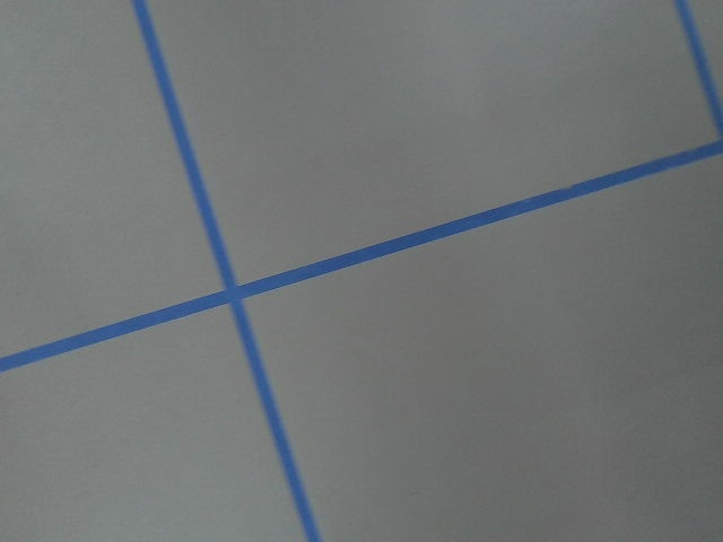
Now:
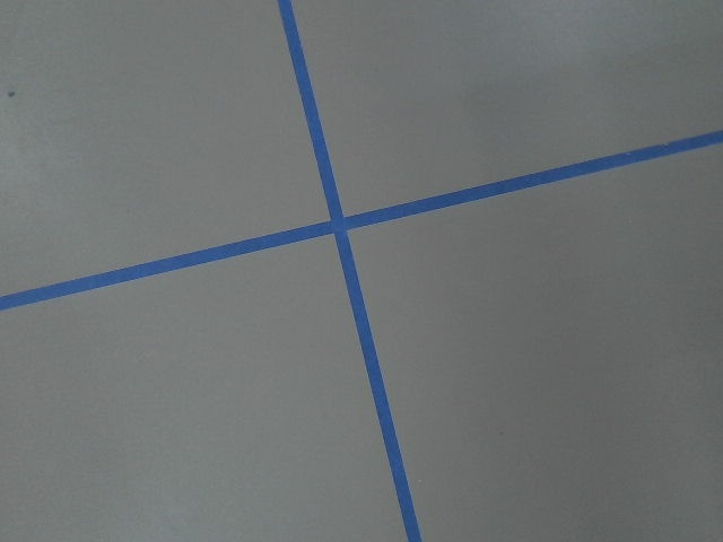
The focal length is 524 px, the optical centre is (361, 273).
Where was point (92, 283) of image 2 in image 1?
out of view
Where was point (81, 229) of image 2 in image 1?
out of view
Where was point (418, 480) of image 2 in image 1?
out of view
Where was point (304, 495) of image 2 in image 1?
out of view
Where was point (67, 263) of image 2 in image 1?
out of view
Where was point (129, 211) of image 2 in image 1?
out of view
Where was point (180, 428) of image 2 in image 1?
[34, 517]
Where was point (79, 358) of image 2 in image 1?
out of view
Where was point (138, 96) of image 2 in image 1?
out of view
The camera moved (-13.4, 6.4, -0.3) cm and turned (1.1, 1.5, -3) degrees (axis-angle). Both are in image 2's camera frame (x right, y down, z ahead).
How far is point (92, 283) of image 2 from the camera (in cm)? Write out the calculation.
In image 1: out of view, so can't triangulate
Depth: about 39.0 cm
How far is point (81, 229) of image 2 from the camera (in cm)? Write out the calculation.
In image 1: out of view, so can't triangulate
Depth: about 39.0 cm
